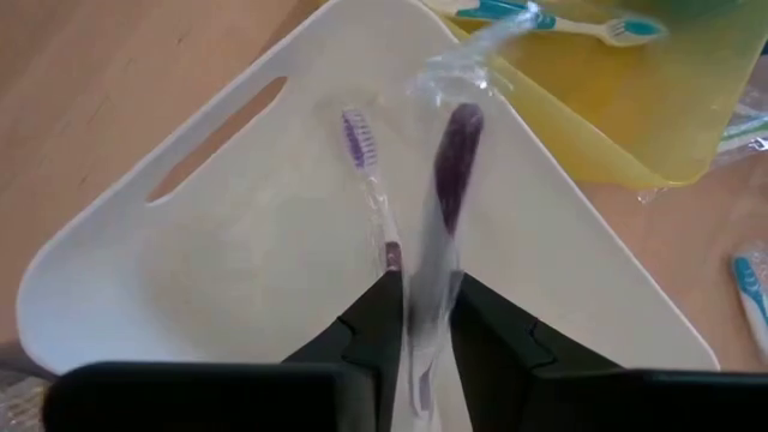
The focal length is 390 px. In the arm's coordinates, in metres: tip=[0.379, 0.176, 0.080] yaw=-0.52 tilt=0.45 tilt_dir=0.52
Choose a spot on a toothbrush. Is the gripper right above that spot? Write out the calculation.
Toothbrush: at (361, 143)
Spot straight below the gripper: (370, 266)
Gap right in the image ≈ -0.005 m
Gap up in the image ≈ 0.056 m
Image right, in the arm's axes = (cos(yaw), sin(yaw)) = (cos(-0.52), sin(-0.52)) = (0.868, -0.497)
Image up, in the arm's axes = (-sin(yaw), cos(yaw)) = (0.497, 0.868)
Move = gap right · image right + gap up · image up = -0.005 · (0.868, -0.497) + 0.056 · (0.497, 0.868) = (0.023, 0.051) m
Target = tip + move = (0.379, 0.176) + (0.023, 0.051) = (0.402, 0.227) m
Length of the move = √(0.023² + 0.051²) = 0.056 m
Lined up (within 0.02 m)? 0.056 ≥ 0.02, so no
